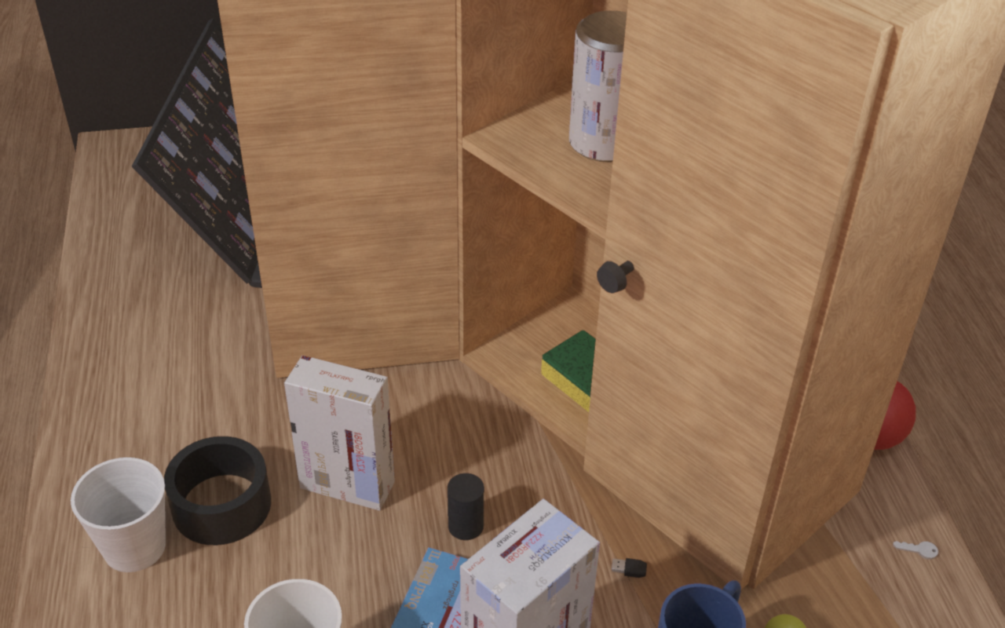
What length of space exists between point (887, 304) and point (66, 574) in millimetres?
774

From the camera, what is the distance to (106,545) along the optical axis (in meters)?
1.114

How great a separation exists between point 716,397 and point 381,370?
444 mm

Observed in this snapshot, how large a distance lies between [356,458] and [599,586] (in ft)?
0.841

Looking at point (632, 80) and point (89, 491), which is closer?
point (632, 80)

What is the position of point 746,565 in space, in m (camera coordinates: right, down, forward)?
(0.220, 0.227, 1.118)

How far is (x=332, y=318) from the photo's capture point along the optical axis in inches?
50.75

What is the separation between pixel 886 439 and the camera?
1239 mm

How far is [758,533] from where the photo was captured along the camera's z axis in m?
1.094

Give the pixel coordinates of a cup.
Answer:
[121,504]

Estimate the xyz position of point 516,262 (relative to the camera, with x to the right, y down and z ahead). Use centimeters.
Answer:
(1.5, -5.5, 133.0)

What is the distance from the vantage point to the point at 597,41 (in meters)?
1.052

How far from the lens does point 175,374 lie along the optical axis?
1341 millimetres

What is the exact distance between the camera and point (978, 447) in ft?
8.273

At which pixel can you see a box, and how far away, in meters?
(341, 431), 1.146 meters

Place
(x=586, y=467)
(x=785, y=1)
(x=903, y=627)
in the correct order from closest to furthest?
1. (x=785, y=1)
2. (x=903, y=627)
3. (x=586, y=467)

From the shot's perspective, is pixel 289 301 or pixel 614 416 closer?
pixel 614 416

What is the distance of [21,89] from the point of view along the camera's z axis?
11.223 ft

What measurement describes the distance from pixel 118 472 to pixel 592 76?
567 millimetres
